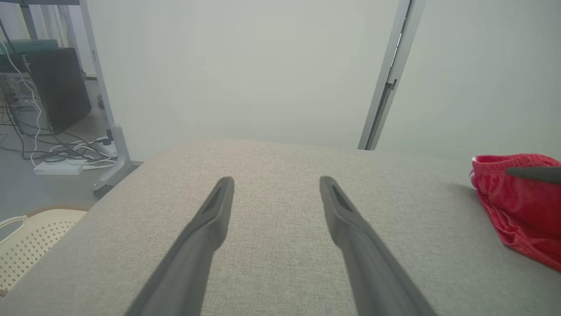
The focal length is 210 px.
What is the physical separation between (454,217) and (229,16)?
0.791 m

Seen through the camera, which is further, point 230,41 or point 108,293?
point 230,41

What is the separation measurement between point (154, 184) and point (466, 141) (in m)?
1.042

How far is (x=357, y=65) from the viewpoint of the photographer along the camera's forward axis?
0.722 meters

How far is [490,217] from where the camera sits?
0.311m

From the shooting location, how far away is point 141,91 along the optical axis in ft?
2.703

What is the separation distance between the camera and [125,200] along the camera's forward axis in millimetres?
299

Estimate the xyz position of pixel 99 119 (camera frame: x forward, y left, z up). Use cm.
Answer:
(167.1, 145.4, 36.5)

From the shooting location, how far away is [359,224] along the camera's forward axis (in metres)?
0.073

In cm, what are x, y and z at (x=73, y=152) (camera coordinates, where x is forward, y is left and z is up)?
(110.6, 111.2, 7.0)

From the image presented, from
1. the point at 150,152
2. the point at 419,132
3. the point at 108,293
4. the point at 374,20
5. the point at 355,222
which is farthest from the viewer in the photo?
the point at 150,152

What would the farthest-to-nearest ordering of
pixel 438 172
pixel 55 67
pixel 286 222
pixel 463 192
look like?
pixel 55 67, pixel 438 172, pixel 463 192, pixel 286 222

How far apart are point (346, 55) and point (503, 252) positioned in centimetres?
66.0

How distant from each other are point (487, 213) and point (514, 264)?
9.9cm

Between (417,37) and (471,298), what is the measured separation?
0.748m

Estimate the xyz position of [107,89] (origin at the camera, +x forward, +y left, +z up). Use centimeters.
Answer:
(82.8, 69.0, 30.1)

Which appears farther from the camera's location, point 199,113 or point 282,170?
point 199,113

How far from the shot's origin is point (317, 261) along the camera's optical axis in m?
0.224

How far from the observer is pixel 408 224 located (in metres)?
0.283

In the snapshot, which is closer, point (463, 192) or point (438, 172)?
point (463, 192)

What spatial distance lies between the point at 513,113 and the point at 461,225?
0.803m

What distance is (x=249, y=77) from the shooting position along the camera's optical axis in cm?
77.0

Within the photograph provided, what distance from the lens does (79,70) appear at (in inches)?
63.71
